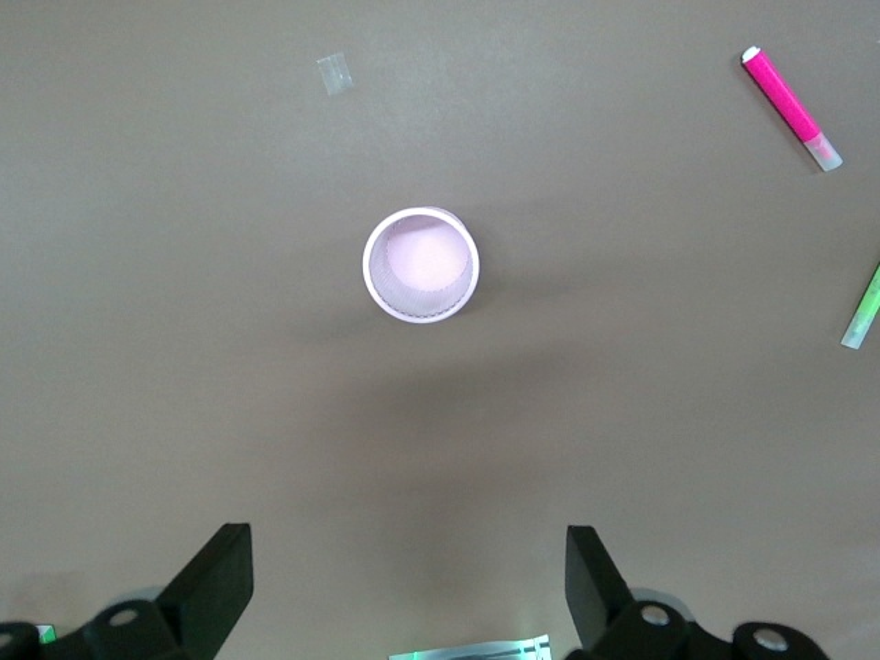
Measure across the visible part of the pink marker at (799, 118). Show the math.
Real span ≈ 13.3 cm
Endpoints: (747, 49), (836, 166)
Span in pixels = √((836 − 747)² + (166 − 49)²) = 147 px
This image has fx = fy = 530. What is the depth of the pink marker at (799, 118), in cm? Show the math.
Distance = focal length × real span / span in pixels = 530 × 13.3 / 147 = 48.0 cm
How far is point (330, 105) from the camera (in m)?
0.466
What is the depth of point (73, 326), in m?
0.524
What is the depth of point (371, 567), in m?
0.597
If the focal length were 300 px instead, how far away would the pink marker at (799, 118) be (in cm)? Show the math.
Distance = focal length × real span / span in pixels = 300 × 13.3 / 147 = 27.1 cm
